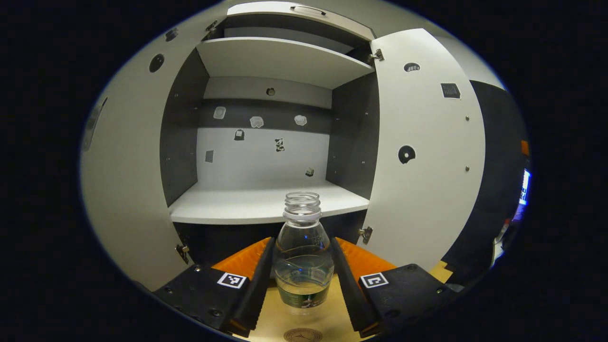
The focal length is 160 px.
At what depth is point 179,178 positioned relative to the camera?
276mm

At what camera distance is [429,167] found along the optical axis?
200 mm

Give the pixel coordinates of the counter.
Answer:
(332, 318)

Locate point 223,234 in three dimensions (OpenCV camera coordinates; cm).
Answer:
(-25.6, 22.1, 40.0)

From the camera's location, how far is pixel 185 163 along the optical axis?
0.31 m

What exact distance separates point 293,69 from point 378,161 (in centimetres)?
40.4

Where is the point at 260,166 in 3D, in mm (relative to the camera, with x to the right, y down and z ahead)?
(-143, -27, 492)

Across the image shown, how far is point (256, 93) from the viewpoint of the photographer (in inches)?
16.91

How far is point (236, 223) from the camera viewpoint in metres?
0.23

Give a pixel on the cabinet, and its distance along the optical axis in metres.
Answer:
(266, 204), 0.309 metres

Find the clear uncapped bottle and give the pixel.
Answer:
[304,256]

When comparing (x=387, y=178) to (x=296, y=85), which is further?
(x=296, y=85)

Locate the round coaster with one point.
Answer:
(302,335)

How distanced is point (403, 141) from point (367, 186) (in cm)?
16.0

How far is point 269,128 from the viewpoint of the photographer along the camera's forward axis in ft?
1.55

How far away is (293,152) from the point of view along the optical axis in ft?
1.70

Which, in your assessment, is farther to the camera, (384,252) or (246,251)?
(384,252)

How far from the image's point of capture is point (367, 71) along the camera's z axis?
1.059 ft

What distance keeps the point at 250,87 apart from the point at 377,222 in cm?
58.9

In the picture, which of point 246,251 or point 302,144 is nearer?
point 246,251

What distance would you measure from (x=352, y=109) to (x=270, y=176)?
37.1 cm
